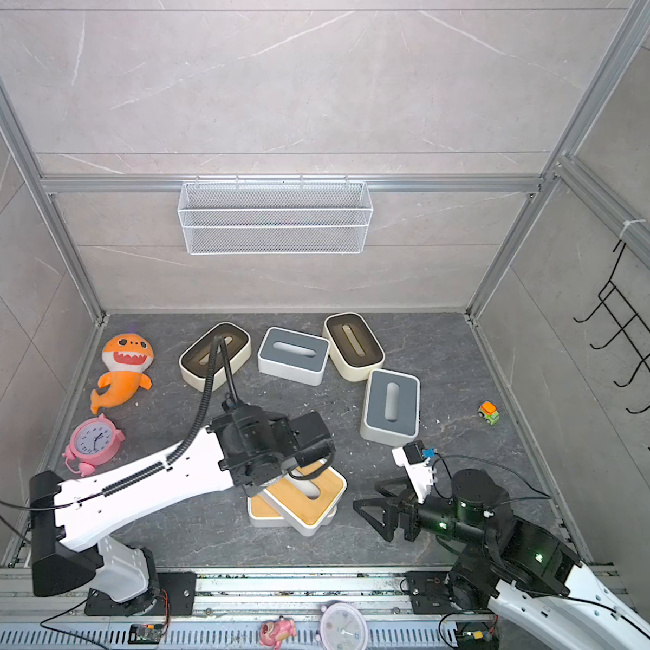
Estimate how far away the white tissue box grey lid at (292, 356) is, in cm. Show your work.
Edge pixels: (258, 348), (326, 363)
Real size ≈ 18.9 cm
Size in pixels = √((326 − 258)² + (363 − 348)²) = 70 px
Focal length ≈ 390 px
Distance from the camera = focal length × real size / size in pixels = 390 × 18.9 / 70 = 105.3 cm
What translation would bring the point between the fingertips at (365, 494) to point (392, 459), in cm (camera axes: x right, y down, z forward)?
3.3, -7.9, -5.1
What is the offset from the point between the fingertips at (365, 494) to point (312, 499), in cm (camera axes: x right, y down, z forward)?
-9.1, 2.6, 4.5
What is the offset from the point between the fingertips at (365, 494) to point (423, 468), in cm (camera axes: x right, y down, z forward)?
7.9, -6.8, -6.7
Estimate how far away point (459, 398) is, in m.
1.035
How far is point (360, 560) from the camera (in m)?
0.792
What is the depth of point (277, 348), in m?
1.112
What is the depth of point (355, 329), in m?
1.117
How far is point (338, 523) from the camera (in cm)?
83.3
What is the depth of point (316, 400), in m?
1.032
